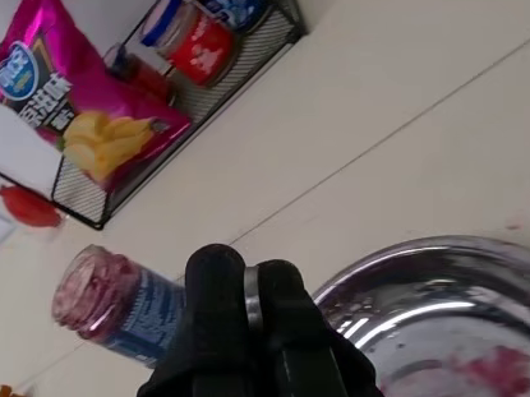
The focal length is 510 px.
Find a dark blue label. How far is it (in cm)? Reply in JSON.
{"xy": [143, 337], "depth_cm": 29.9}
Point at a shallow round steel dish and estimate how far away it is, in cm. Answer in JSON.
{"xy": [479, 331], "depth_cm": 17.7}
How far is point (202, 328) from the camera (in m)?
0.073
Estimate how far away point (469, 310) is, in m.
0.180
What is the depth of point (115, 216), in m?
0.549
